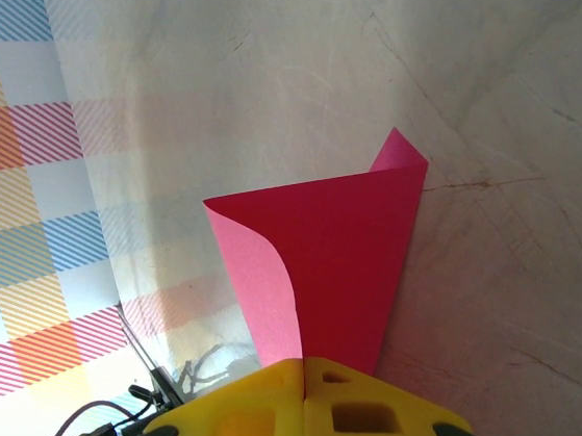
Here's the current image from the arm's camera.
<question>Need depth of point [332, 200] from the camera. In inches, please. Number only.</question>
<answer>4.6</answer>
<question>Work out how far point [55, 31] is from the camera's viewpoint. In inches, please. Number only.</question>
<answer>21.1</answer>
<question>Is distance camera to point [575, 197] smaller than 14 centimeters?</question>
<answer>Yes</answer>
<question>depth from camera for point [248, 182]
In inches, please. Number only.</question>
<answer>8.1</answer>
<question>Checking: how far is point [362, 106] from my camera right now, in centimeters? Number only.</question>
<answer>13.0</answer>
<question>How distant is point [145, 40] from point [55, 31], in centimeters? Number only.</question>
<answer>35.5</answer>
